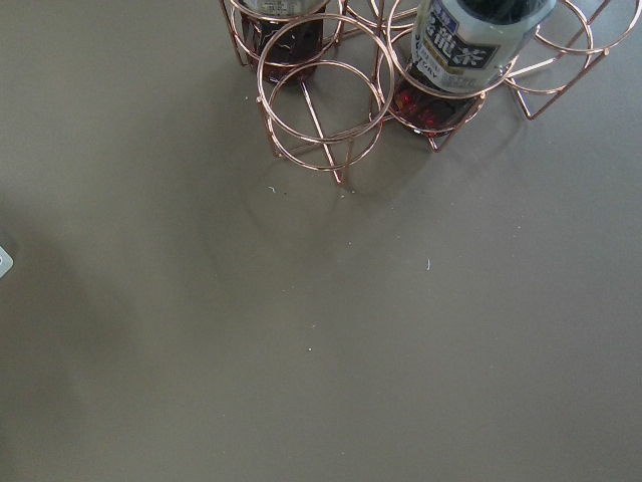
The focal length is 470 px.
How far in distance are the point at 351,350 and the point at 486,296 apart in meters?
0.12

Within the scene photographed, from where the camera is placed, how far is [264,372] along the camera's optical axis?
37.9 centimetres

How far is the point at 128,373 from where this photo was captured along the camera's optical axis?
0.38 meters

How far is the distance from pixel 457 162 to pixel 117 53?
0.32m

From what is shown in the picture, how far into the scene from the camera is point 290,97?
41.1cm

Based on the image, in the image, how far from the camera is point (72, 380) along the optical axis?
377mm

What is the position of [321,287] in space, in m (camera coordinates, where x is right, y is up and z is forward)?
(0.000, -0.037, 0.389)

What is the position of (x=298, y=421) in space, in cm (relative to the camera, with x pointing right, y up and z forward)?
(-1.8, -14.2, 37.4)

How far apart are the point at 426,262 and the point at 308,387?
0.14 m

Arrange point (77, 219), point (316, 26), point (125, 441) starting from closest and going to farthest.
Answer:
point (316, 26) → point (125, 441) → point (77, 219)

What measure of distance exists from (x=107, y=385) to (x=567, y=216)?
40.8 centimetres

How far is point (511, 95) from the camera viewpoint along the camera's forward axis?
41.4 cm

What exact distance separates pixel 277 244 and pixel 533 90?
26.2 centimetres

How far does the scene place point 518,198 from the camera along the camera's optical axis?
1.316 feet

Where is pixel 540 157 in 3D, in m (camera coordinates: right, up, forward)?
(0.191, 0.075, 0.407)

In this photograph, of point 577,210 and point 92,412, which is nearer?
point 92,412

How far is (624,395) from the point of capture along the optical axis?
1.244ft

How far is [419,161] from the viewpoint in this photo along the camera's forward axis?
40.5 cm

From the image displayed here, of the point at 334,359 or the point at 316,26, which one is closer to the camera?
the point at 316,26

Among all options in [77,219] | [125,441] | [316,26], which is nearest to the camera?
[316,26]

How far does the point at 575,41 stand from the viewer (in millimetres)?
422

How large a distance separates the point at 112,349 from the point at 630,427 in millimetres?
425

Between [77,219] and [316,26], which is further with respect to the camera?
[77,219]
